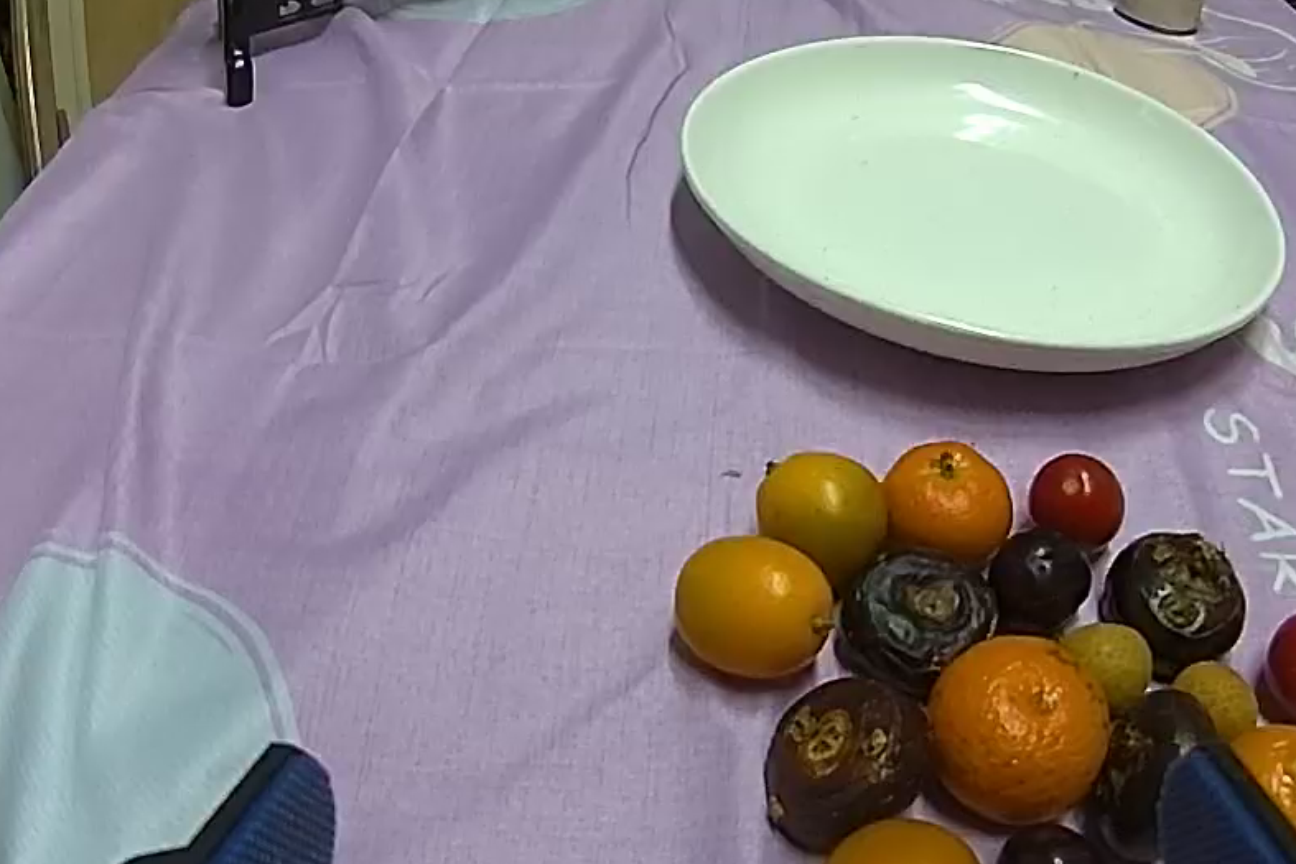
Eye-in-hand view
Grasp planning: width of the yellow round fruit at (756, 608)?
3.9 centimeters
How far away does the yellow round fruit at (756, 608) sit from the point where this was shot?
24.1 centimeters
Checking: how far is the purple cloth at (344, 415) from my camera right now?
32.0 centimeters
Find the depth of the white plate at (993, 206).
42.0 centimeters
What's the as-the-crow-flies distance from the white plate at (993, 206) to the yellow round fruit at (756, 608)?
25.3 centimeters
